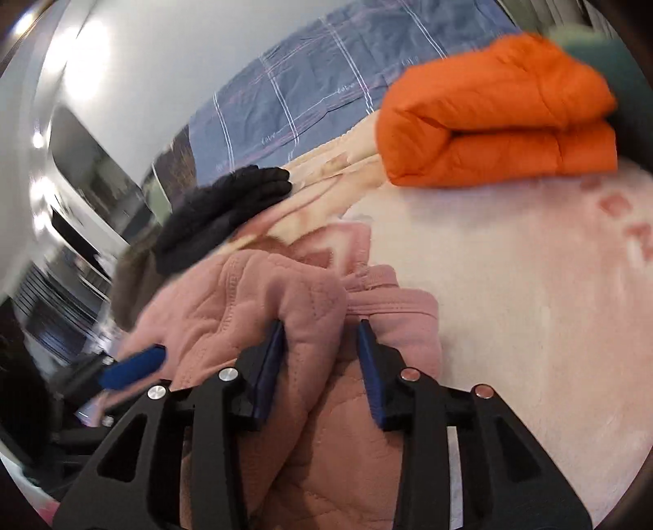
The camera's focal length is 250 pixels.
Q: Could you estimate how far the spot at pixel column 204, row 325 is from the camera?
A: 4.7in
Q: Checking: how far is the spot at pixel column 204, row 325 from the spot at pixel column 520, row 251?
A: 7.1in
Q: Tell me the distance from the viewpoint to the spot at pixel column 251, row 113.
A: 33.8in
